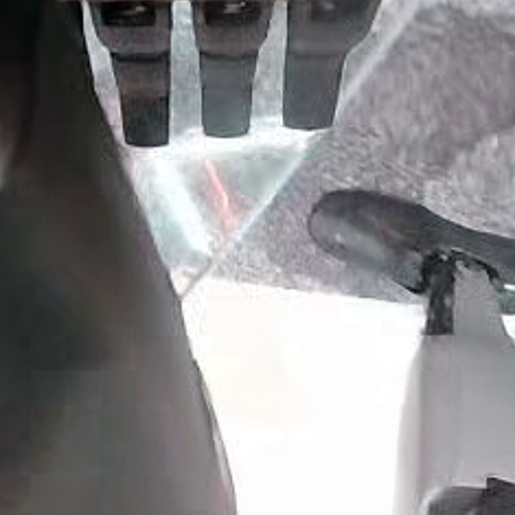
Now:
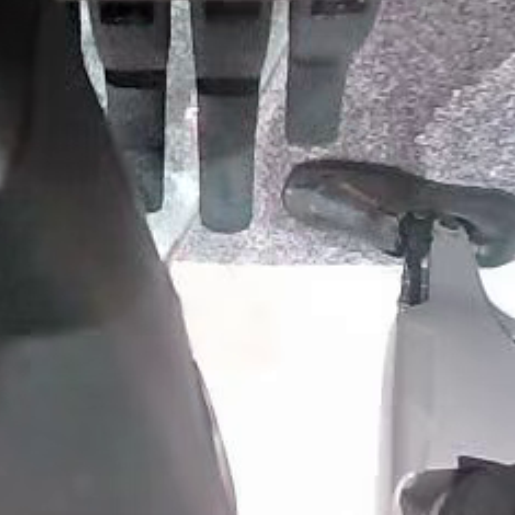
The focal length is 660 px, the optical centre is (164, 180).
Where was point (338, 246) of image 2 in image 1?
[357, 278]
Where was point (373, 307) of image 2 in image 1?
[392, 345]
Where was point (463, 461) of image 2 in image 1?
[492, 482]
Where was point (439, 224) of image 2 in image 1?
[461, 265]
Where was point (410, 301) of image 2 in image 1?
[434, 332]
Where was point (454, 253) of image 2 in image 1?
[477, 293]
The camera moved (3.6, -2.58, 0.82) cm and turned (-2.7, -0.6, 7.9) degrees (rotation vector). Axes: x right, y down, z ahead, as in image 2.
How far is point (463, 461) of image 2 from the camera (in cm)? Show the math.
Match in image 1: (492, 482)
Lens distortion: small
Without the rotation = (492, 482) rotated by (2.7, 0.6, -7.9) degrees = (530, 399)
Disparity in x = 530 − 463 = 67 px
Pixels from centre = 530 − 164 = 366 px
Depth = (focal length × move right − pixels from centre × move ahead) / disparity = (660 × 3.6 − 366 × 0.82) / 67 = (2376 − 300.12) / 67 = 2075.88 / 67 = 31.0 cm
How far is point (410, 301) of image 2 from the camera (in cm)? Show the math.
Match in image 1: (434, 332)
Lens distortion: small
Without the rotation = (434, 332) rotated by (2.7, 0.6, -7.9) degrees = (456, 262)
Disparity in x = 456 − 410 = 46 px
Pixels from centre = 456 − 164 = 292 px
Depth = (focal length × move right − pixels from centre × move ahead) / disparity = (660 × 3.6 − 292 × 0.82) / 46 = (2376 − 239.44) / 46 = 2136.56 / 46 = 46.4 cm
